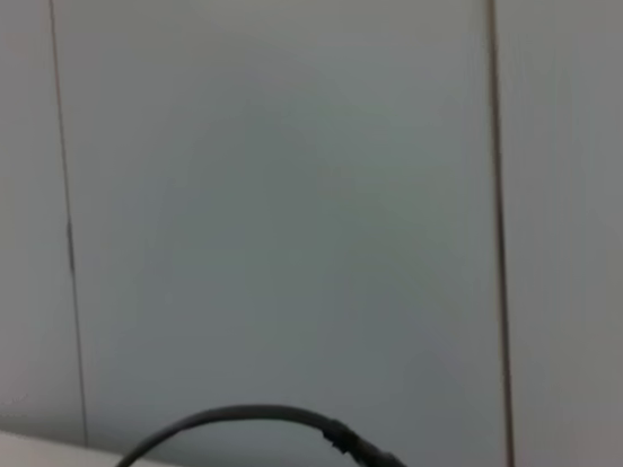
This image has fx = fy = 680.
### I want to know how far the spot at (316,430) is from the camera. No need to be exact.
509 millimeters

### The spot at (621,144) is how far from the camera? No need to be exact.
382 millimeters

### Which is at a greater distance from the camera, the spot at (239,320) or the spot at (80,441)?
the spot at (80,441)

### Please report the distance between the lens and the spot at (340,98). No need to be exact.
469 millimeters

